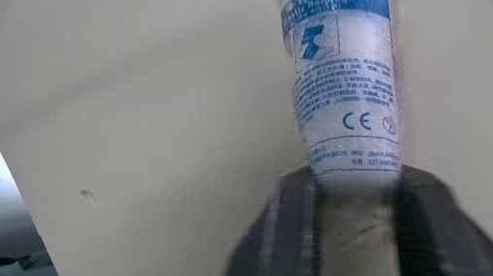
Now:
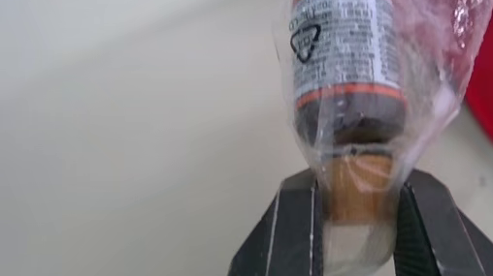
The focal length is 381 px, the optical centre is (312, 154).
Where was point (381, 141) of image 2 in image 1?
moved
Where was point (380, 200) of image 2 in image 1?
moved
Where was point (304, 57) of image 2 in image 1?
moved
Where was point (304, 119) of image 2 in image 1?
moved
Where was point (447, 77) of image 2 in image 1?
moved
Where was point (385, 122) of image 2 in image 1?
moved
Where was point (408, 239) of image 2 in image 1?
on the gripper
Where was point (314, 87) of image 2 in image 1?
moved
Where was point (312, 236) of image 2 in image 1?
on the gripper
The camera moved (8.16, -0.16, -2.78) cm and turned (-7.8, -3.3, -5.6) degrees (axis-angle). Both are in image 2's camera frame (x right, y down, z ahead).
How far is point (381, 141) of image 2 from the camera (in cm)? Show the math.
Match in image 1: it moved, so can't triangulate
Depth ~ 8.0 cm
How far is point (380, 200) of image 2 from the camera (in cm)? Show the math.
Match in image 1: it moved, so can't triangulate
Depth ~ 8.0 cm
